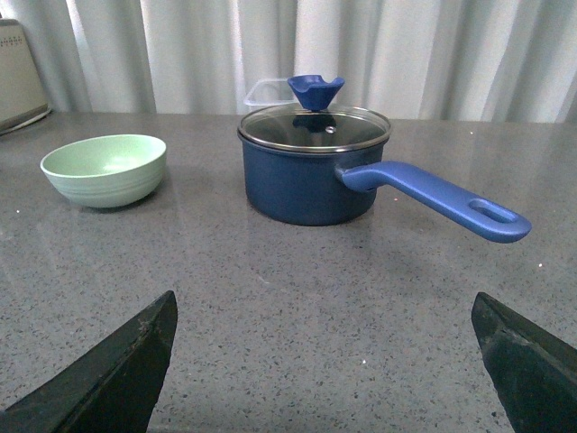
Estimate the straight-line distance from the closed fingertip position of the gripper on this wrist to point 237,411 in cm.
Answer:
14.9

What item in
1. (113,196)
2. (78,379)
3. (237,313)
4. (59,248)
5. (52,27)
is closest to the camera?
(78,379)

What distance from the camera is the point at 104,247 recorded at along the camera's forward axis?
14.01 inches

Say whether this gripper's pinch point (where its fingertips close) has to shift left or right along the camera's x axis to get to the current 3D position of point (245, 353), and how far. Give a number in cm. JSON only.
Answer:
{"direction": "left", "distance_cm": 3.8}

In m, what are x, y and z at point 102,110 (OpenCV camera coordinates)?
(-0.427, -0.252, 0.815)

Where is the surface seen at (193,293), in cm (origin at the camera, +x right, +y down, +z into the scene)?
(-8.0, 6.1, 29.9)

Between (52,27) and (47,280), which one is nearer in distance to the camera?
(47,280)

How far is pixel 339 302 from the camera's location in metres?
0.29

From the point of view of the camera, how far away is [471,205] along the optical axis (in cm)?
23.3

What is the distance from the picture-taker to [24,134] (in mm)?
666

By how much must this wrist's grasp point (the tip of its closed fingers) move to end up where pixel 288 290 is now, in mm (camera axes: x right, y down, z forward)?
(-9, 36, 202)

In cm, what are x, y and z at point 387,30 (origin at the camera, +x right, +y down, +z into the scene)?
(18.8, -36.5, 68.2)

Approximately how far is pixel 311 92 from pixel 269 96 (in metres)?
0.43

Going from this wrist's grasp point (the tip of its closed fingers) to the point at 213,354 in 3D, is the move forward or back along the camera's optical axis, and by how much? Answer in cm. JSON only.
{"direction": "forward", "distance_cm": 14.7}

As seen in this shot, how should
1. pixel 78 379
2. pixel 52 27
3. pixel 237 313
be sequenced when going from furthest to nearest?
pixel 52 27 > pixel 237 313 > pixel 78 379

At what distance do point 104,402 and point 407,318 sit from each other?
9.74 inches

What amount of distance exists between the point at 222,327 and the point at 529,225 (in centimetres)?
21.4

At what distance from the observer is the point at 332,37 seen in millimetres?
694

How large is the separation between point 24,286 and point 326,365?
265mm

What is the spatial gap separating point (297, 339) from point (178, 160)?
0.39m

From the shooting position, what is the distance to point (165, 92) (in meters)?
0.78

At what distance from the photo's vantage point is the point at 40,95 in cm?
77.8

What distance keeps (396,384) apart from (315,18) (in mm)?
665

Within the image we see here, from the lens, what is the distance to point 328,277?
1.041 feet

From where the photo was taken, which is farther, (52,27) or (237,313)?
(52,27)

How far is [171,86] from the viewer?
775mm

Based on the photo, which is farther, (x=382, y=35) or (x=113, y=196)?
(x=382, y=35)
